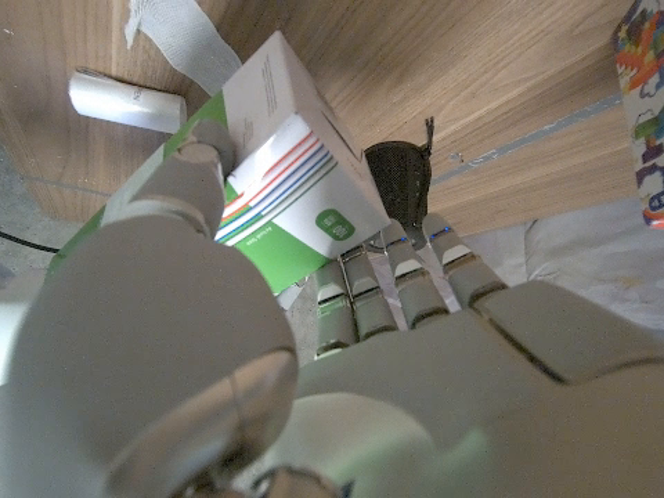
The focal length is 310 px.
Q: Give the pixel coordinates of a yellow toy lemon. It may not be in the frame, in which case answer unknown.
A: unknown
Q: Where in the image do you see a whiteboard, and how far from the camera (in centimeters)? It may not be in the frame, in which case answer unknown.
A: unknown
